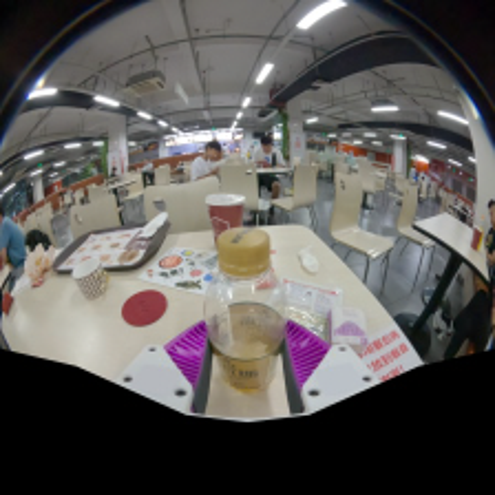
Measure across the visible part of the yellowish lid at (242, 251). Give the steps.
Real size ≈ 2.3 cm
Opposite edges: (219, 251), (268, 251)
Size in the image = 268 − 219 = 49 px
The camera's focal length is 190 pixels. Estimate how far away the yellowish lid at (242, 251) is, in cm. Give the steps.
Distance from the camera = focal length × real size / size in the image = 190 × 2.3 / 49 = 8.9 cm
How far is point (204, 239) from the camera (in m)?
0.52
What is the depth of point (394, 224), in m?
2.84
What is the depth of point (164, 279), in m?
0.36
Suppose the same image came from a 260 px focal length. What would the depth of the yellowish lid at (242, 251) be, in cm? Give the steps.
Distance from the camera = focal length × real size / size in the image = 260 × 2.3 / 49 = 12.2 cm
